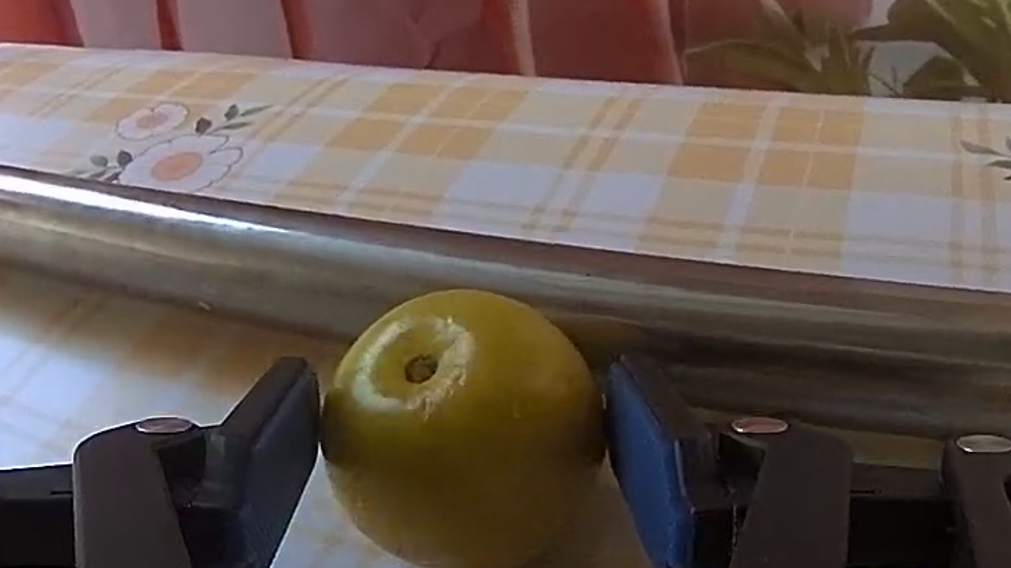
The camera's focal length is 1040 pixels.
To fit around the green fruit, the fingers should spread 3.9 centimeters.
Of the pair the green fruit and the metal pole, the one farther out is the metal pole.
